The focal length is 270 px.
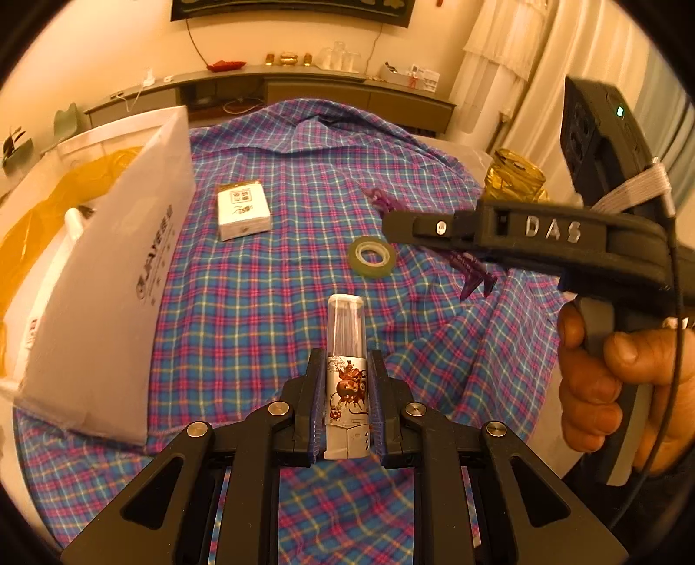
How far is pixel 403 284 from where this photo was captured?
0.251m

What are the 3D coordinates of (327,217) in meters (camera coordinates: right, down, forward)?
(-0.018, -0.081, 0.298)

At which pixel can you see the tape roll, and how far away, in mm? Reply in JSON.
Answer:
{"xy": [372, 257], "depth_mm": 267}

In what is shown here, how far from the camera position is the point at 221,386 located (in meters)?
0.170

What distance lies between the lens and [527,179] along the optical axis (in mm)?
281

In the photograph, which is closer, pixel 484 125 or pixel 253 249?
pixel 253 249

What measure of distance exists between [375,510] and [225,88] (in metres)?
1.906

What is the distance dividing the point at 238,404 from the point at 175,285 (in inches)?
5.05

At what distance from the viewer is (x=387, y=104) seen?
1265 mm

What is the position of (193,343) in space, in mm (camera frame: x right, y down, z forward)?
(-115, 42, 180)

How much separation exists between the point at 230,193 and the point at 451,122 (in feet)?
5.864

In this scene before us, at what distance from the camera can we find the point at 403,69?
1.337 meters

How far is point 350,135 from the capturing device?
17.89 inches

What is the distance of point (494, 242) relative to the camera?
0.261 feet

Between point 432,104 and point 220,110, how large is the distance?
48.81 inches

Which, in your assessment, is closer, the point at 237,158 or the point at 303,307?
the point at 303,307

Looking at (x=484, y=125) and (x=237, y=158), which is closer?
(x=237, y=158)

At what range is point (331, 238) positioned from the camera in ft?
0.903
